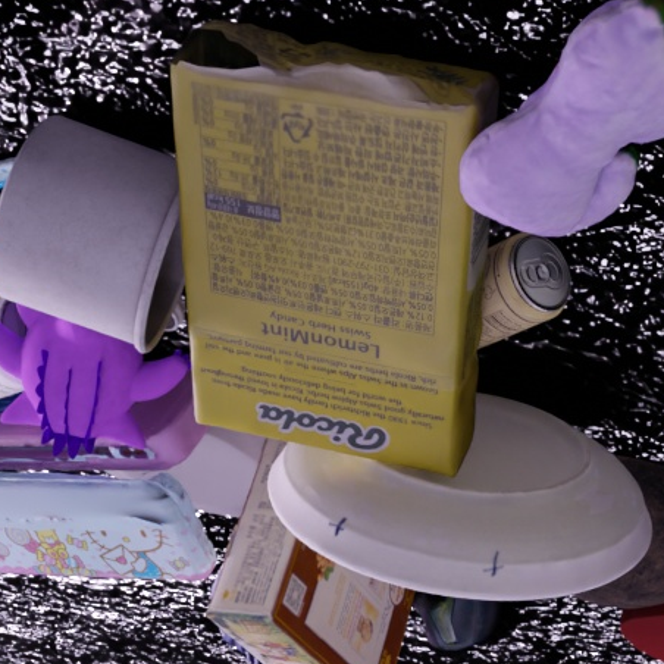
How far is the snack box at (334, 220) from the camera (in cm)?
54.1
